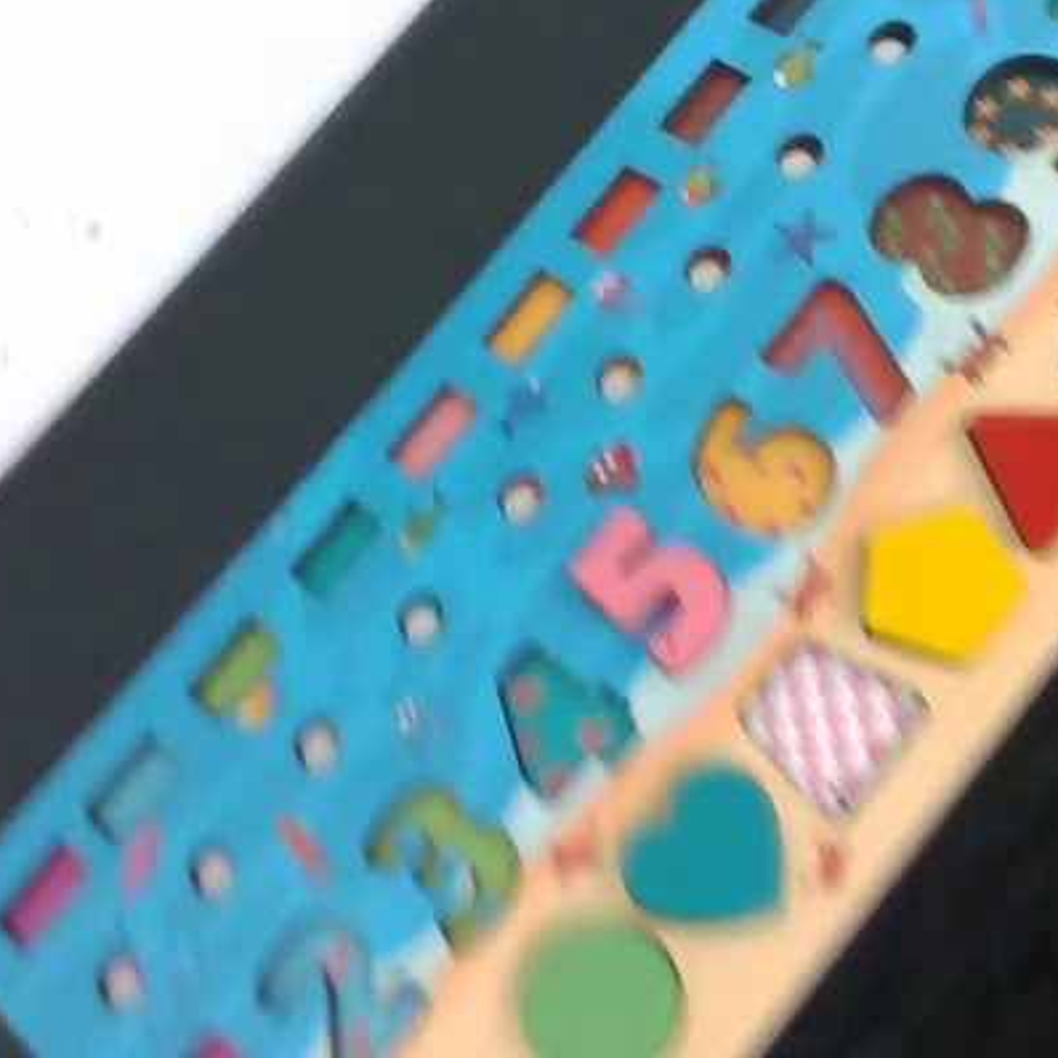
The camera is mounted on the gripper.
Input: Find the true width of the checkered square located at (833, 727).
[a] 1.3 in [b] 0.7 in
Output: [a] 1.3 in
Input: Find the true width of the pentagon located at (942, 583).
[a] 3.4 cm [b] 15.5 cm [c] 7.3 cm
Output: [a] 3.4 cm
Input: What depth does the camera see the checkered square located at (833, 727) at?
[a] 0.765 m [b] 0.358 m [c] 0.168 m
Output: [b] 0.358 m
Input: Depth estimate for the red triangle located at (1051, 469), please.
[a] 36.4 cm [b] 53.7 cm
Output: [a] 36.4 cm
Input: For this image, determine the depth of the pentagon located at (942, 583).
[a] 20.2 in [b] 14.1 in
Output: [b] 14.1 in
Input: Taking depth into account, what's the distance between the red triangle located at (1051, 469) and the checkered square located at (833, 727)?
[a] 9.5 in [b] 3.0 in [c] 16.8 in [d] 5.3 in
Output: [b] 3.0 in
